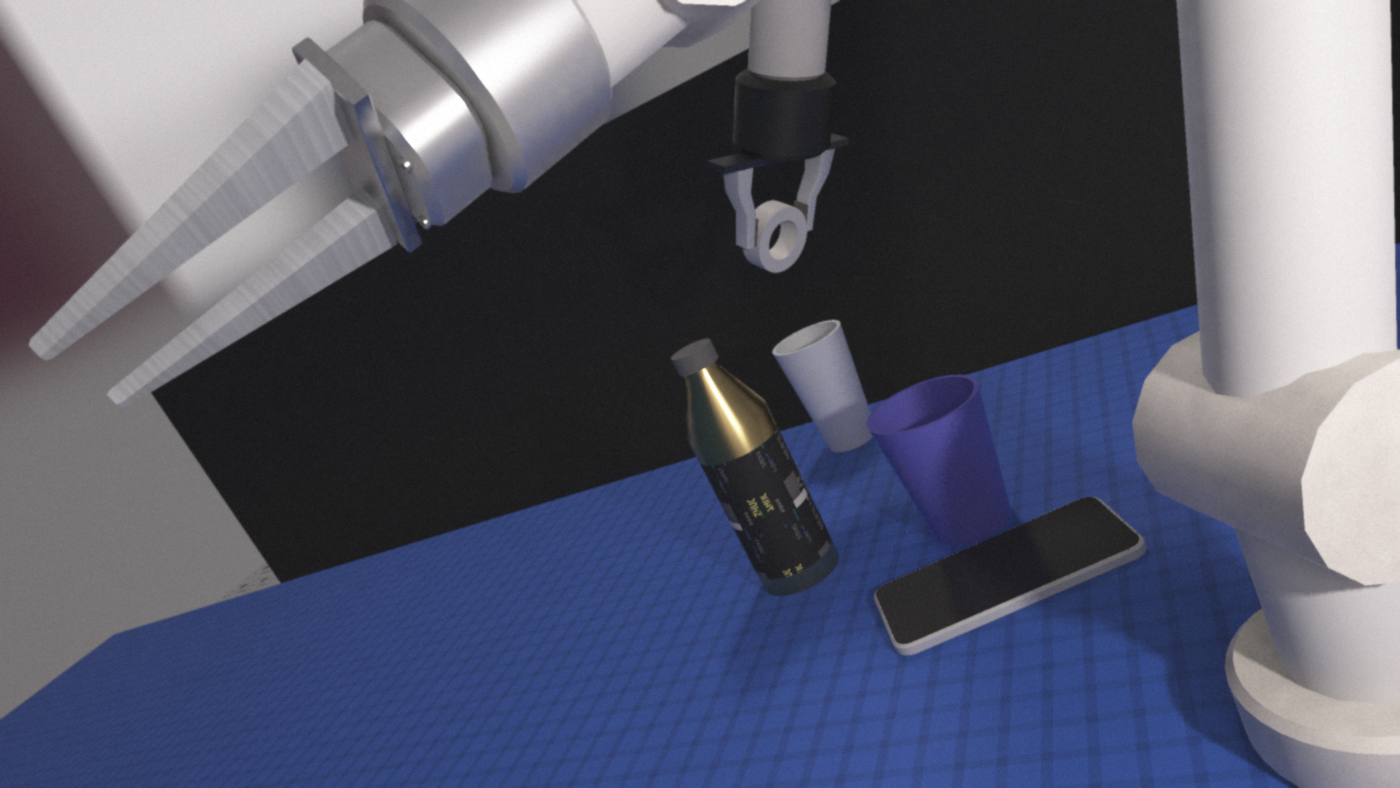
Prompt: Under 100 centimeters from the camera, the phone at (1006, 574)?
Response: Yes.

Prompt: Give me the depth of the cup at (827, 383).
Response: 82.8 centimeters.

Prompt: Kindly provide the distance between the spot at (208, 185) and the phone at (1006, 574).
Response: 47.2 centimeters.

Prompt: please estimate depth for the spot at (1185, 318)
Response: 78.3 centimeters.

